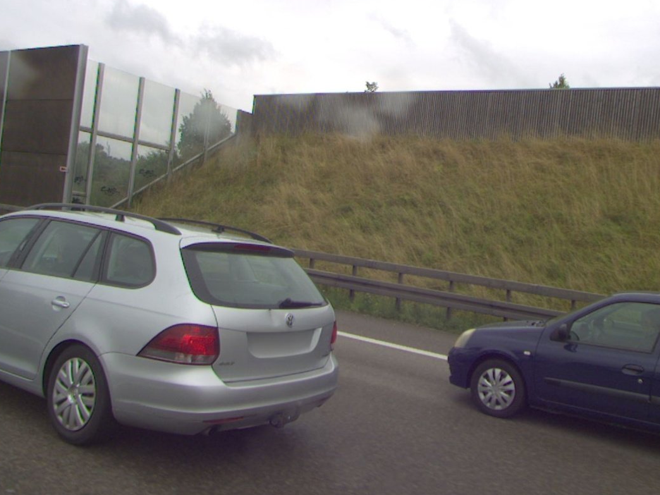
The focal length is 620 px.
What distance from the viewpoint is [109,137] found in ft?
91.0

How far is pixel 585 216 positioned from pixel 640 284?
3.73 meters

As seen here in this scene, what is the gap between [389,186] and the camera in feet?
78.2

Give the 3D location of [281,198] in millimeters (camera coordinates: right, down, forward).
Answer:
(-1924, -1899, 25434)

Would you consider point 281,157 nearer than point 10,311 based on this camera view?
No

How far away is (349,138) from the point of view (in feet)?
93.9

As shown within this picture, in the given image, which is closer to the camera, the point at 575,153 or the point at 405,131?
the point at 575,153

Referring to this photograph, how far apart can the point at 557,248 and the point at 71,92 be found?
1843 cm

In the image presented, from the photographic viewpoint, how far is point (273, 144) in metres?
30.3

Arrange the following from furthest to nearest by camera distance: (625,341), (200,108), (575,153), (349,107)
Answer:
1. (200,108)
2. (349,107)
3. (575,153)
4. (625,341)

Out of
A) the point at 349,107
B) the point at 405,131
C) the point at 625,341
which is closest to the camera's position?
the point at 625,341

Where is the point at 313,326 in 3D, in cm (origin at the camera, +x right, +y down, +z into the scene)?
(-8, 40, 329)

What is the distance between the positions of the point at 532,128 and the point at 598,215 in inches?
285

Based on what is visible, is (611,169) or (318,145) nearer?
(611,169)

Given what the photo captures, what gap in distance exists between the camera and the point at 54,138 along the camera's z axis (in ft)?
81.4

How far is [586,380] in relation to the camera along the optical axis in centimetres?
549

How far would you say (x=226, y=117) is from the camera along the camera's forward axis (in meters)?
40.0

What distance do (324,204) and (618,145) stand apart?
36.4 ft

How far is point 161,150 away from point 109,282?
104 ft

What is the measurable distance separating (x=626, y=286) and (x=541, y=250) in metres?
2.87

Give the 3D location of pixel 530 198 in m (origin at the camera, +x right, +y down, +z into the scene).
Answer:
(6.75, -1.60, 20.44)

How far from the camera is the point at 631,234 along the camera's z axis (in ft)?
57.7

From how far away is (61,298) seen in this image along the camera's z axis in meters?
4.26
